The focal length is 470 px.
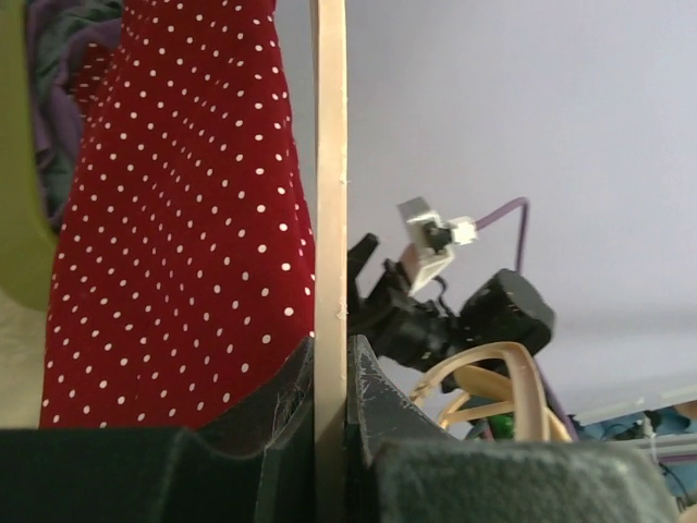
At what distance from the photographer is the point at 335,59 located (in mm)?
106

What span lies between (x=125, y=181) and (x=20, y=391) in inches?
13.58

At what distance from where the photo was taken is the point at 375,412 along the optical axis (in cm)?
8.3

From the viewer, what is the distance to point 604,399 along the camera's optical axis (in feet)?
2.588

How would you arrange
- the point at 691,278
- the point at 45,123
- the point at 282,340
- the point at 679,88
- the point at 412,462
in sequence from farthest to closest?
the point at 691,278
the point at 679,88
the point at 45,123
the point at 282,340
the point at 412,462

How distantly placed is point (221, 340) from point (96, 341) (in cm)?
5.9

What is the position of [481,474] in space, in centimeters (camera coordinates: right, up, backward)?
(0.9, -1.5, -3.1)

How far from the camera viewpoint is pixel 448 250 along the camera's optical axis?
37.7 centimetres

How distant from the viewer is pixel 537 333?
0.381 metres

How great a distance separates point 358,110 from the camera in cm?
65.5

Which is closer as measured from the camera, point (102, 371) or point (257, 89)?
point (102, 371)

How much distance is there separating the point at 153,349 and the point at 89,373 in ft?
0.095

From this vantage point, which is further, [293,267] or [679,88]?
[679,88]

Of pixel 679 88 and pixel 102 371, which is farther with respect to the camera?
pixel 679 88

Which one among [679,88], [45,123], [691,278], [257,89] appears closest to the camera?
[257,89]

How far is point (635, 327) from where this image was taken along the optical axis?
2.324ft

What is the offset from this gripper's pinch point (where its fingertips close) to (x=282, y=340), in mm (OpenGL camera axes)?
(-22, -4, -35)

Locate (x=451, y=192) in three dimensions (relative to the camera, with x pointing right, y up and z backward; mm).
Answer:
(149, 100, -672)

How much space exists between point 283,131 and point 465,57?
0.445 meters

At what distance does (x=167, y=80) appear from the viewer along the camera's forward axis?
240mm

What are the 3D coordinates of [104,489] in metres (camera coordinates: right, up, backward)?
(-0.016, -0.015, -0.031)

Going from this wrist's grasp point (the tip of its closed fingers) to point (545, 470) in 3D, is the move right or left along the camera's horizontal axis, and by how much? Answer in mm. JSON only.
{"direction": "right", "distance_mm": 16}

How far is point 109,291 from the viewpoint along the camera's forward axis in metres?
0.210

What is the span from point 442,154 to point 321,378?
0.598 metres

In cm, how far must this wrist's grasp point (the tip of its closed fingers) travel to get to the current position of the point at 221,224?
8.8

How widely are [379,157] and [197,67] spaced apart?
0.459m

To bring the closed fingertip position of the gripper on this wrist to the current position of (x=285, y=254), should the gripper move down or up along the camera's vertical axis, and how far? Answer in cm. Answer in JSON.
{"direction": "up", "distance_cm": 2.9}
